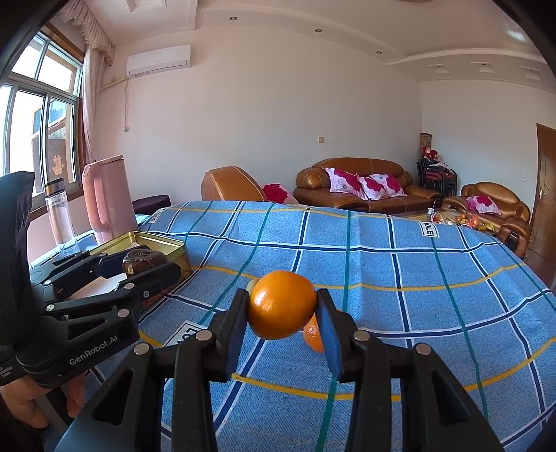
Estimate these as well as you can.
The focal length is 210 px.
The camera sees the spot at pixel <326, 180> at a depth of 246 centimetres.
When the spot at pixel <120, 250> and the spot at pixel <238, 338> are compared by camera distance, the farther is the spot at pixel <120, 250>.
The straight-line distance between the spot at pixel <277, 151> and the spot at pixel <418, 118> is 319 centimetres.
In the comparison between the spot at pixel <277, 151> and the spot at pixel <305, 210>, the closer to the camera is the spot at pixel <305, 210>.
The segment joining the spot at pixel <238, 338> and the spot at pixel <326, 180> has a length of 255 centimetres.
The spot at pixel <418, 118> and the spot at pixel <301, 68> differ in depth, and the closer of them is the spot at pixel <301, 68>.
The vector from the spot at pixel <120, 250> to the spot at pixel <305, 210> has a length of 40 centimetres.
